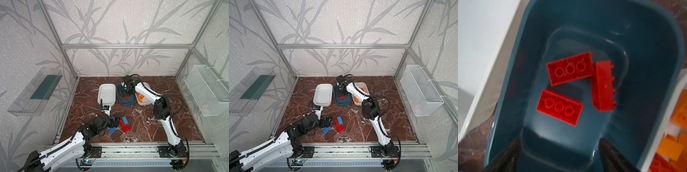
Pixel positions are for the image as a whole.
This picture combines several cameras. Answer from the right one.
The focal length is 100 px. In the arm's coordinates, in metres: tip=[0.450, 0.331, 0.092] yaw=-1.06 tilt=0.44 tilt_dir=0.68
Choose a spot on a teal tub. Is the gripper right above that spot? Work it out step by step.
Teal tub: pixel (647, 44)
Going straight down, the gripper lands at: (560, 121)
Gap right in the image ≈ 0.102 m
Gap up in the image ≈ 0.095 m
Image right, in the arm's axes = (cos(yaw), sin(yaw)) = (cos(-1.06), sin(-1.06)) = (0.489, -0.872)
Image up, in the arm's axes = (-sin(yaw), cos(yaw)) = (0.872, 0.489)
Move = gap right × image right + gap up × image up = 0.102 × (0.489, -0.872) + 0.095 × (0.872, 0.489) = (0.133, -0.042) m
Goal = tip + move = (0.450, 0.331) + (0.133, -0.042) = (0.583, 0.289) m
Distance to move = √(0.133² + (-0.042)²) = 0.139 m
Lined up (within 0.02 m)? 0.139 ≥ 0.02, so no
